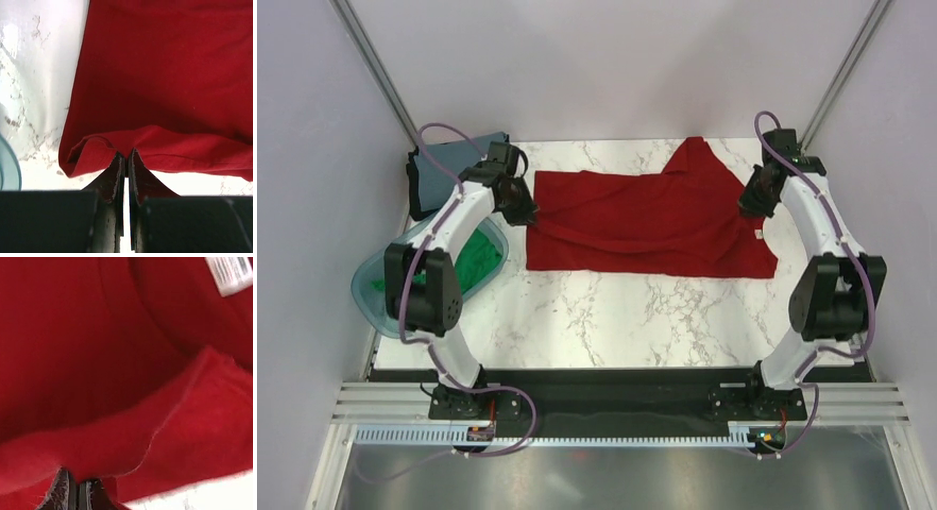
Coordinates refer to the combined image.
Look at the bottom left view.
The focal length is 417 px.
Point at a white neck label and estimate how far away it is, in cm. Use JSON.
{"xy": [230, 265], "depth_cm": 23.9}
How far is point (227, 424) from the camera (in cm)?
27.2
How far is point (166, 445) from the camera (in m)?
0.286
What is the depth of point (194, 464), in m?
0.288
